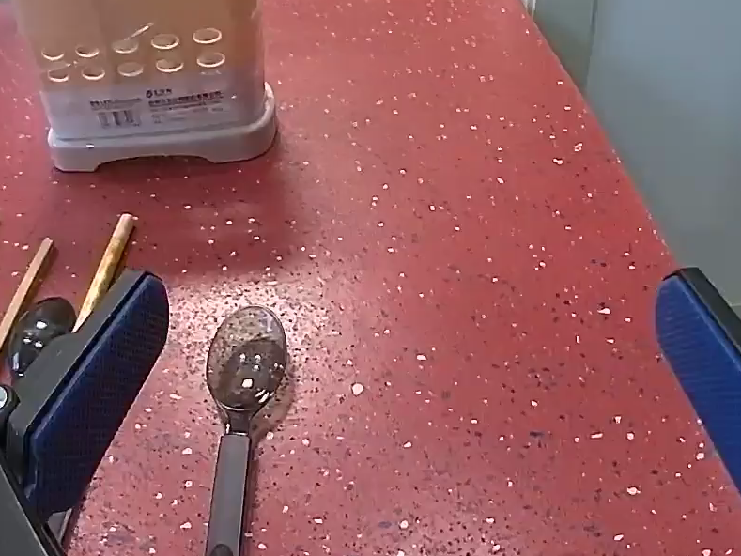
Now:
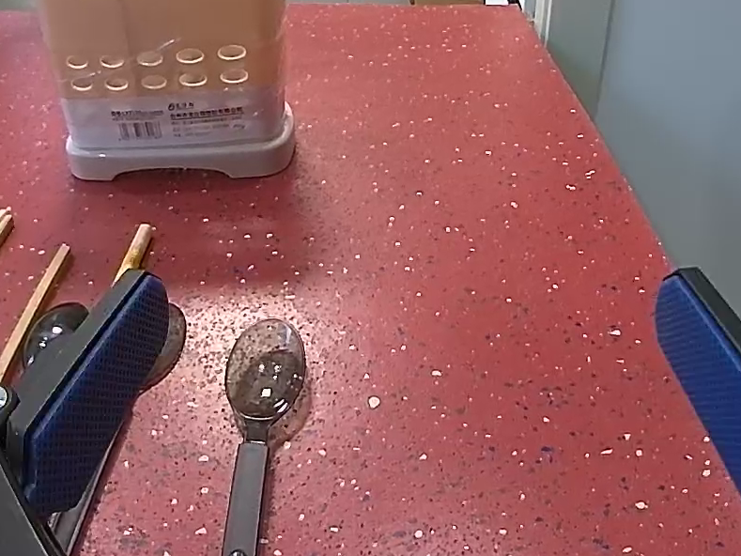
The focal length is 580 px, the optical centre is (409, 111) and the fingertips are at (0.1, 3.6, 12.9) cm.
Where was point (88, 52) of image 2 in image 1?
[64, 42]
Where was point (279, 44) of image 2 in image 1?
[255, 25]
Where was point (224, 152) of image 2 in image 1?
[205, 137]
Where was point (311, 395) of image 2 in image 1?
[294, 383]
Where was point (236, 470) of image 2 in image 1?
[219, 462]
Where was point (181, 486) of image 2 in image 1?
[165, 480]
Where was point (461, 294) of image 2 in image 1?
[446, 273]
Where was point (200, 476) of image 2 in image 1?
[183, 469]
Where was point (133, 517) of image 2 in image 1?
[119, 512]
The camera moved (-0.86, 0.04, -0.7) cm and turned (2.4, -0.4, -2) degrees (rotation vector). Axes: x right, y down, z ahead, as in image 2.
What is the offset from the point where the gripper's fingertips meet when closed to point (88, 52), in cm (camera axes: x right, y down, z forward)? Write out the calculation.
Same point in image 1: (64, 42)
Lens distortion: too large to triangulate
Estimated depth ~ 30.2 cm
Right of the camera ~ -18.9 cm
Down from the camera ~ -3.5 cm
From the fingertips = (right, down, depth) - fingertips = (-18.9, -3.5, 30.2) - (0.1, 3.6, 12.9) = (-19.0, -7.1, 17.3) cm
Between the fingers? no
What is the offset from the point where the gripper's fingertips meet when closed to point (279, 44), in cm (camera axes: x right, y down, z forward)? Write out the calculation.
Same point in image 1: (255, 25)
Lens distortion: too large to triangulate
Estimated depth ~ 33.6 cm
Right of the camera ~ -7.7 cm
Down from the camera ~ -3.9 cm
From the fingertips = (right, down, depth) - fingertips = (-7.7, -3.9, 33.6) - (0.1, 3.6, 12.9) = (-7.8, -7.5, 20.7) cm
Between the fingers? no
